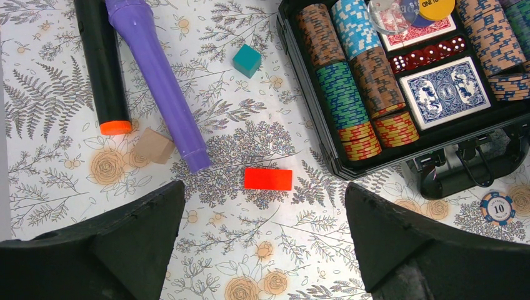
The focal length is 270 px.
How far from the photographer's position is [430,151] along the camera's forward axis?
0.28 metres

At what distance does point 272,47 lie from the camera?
0.34 metres

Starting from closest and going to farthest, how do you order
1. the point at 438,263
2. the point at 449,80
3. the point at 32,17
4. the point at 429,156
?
the point at 438,263
the point at 429,156
the point at 449,80
the point at 32,17

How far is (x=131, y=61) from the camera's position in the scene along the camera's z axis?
336mm

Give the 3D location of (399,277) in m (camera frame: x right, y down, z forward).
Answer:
(0.043, 0.040, 0.086)

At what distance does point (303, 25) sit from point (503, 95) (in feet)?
0.80

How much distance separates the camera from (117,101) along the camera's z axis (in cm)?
30.6

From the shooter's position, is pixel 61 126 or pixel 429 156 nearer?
pixel 429 156

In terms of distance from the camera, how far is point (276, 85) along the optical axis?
336 millimetres

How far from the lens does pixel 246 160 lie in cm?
32.5

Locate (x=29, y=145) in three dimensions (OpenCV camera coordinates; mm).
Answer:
(-288, -9, 323)

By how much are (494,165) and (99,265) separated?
389 mm

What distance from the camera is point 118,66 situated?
1.049 feet

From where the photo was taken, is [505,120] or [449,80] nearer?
[505,120]

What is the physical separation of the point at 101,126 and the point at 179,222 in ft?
0.75

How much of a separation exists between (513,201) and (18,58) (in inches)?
25.18

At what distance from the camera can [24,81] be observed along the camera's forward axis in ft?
1.09
